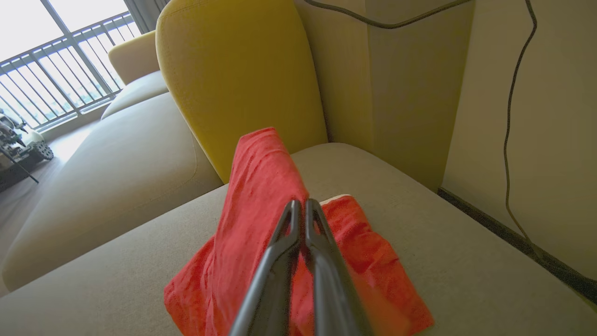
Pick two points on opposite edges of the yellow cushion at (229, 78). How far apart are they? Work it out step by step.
Physical size ≈ 29.0 cm
Endpoints: (175, 100), (309, 46)
Size in pixels = √((309 - 175)² + (100 - 46)²) = 144 px
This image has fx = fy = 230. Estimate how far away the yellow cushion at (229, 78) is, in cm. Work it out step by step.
Depth = focal length × physical size / size in pixels = 230 × 29.0 / 144 = 46.3 cm
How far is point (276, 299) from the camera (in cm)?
6.2
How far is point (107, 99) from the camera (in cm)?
303.4
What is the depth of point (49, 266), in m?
0.487
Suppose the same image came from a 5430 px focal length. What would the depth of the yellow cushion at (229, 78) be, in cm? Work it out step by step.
Depth = focal length × physical size / size in pixels = 5430 × 29.0 / 144 = 1093.5 cm
